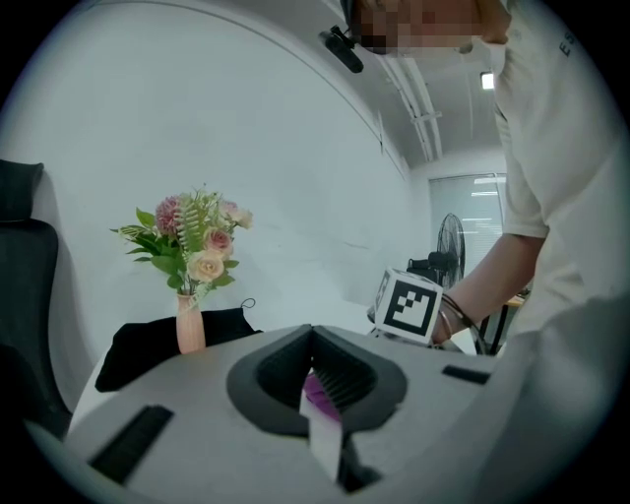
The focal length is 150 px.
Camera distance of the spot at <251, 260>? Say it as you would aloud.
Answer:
Forty-four centimetres
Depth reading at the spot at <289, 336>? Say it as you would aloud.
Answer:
Nine centimetres
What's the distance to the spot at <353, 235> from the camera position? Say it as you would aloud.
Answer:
Eighty-three centimetres
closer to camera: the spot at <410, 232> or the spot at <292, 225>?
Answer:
The spot at <292, 225>
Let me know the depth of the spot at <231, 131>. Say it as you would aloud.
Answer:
Thirty-five centimetres
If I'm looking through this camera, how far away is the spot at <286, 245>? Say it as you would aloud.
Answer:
Fifty-three centimetres
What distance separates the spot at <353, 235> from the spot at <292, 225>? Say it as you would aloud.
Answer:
Forty-two centimetres
